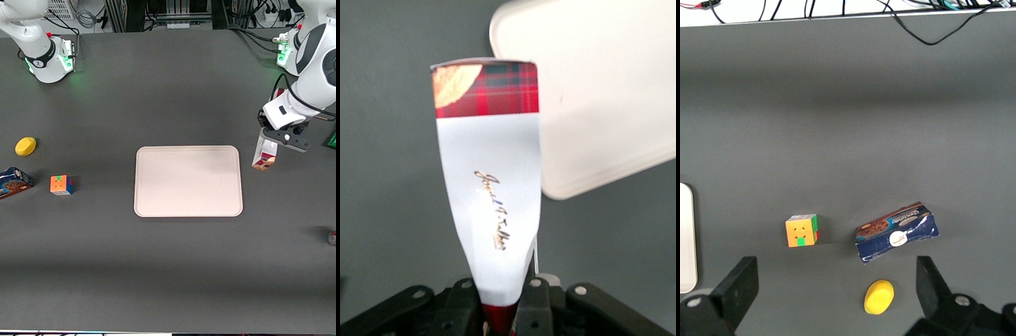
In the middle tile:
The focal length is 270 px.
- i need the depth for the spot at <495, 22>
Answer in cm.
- 33.9 cm.
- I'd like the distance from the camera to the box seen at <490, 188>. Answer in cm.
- 10.1 cm.
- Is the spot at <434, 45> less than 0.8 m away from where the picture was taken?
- Yes.
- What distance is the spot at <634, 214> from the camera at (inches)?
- 15.9 in.
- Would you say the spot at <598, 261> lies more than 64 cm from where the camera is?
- No.
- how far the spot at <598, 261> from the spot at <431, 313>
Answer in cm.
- 36.7 cm.
